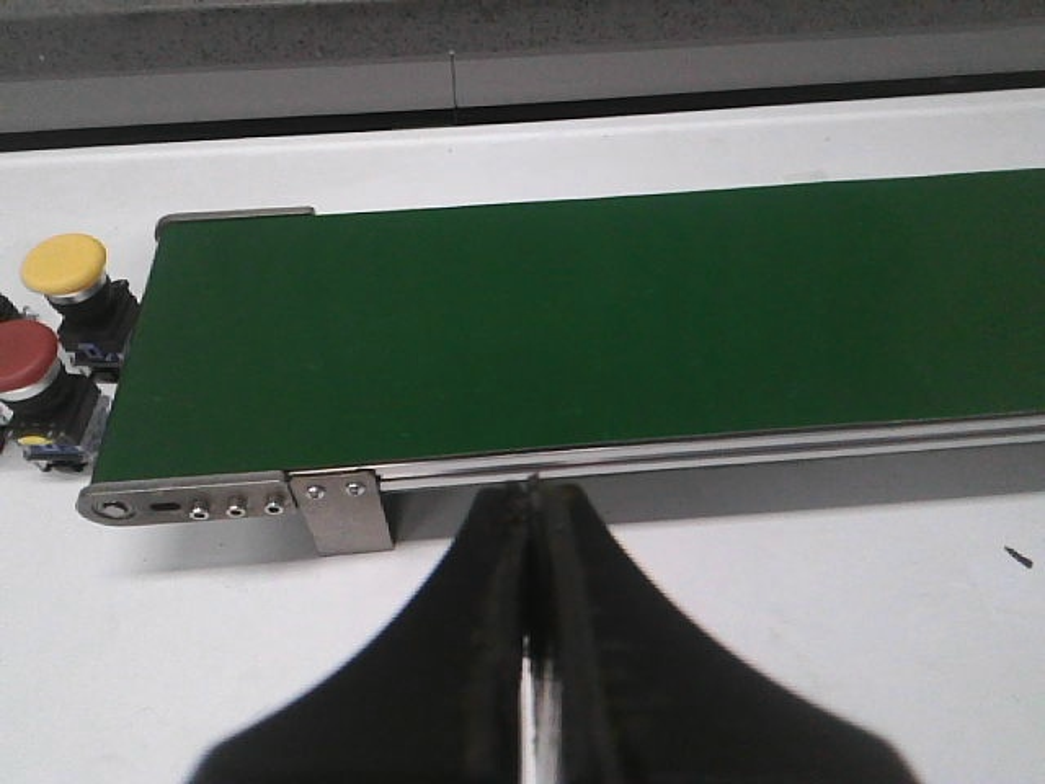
Prompt: How wide should I open the fingers to get around the yellow button at pixel (62, 265)?
Response: 1.4 inches.

Prompt: Please tell me the depth of the yellow button at pixel (62, 265) as seen from the camera.
Response: 14.8 inches.

Prompt: What distance separates the red button at pixel (26, 342) from the camera?
Response: 13.6 inches.

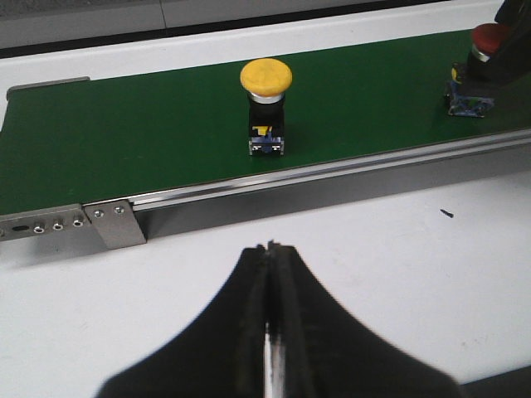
Prompt: How wide should I open the fingers to get around the larger bright yellow round button at pixel (266, 76)?
Response: 1.5 inches.

Prompt: Please tell me the depth of the larger bright yellow round button at pixel (266, 76) as seen from the camera.
Response: 11.7 inches.

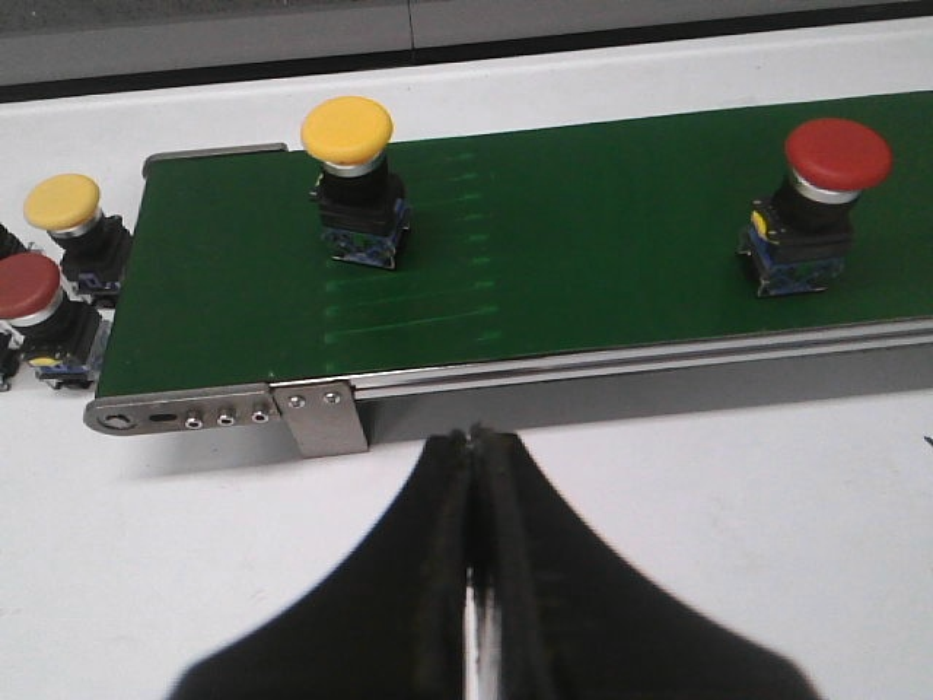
Prompt: Please tell me the depth of the yellow button at pixel (344, 131) as seen from the camera.
Response: 11.6 inches.

